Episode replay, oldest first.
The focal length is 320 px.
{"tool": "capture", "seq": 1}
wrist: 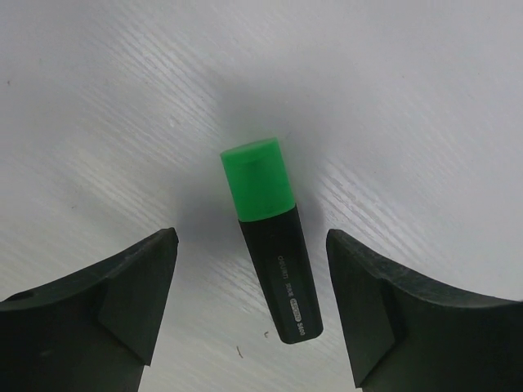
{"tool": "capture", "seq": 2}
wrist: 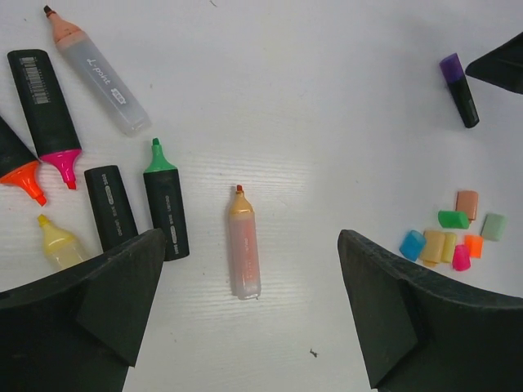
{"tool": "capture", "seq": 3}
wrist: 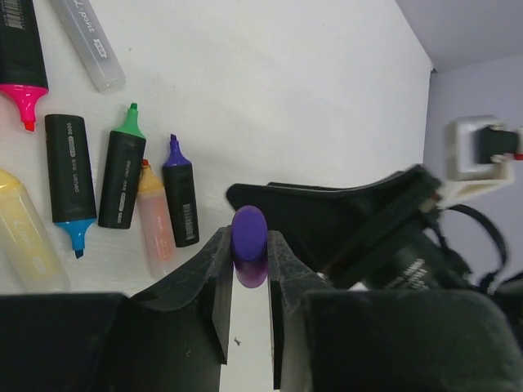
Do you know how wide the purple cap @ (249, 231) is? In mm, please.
roughly 14 mm

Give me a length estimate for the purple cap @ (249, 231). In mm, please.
roughly 35 mm

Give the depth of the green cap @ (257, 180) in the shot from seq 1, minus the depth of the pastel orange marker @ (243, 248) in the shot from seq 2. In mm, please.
-148 mm

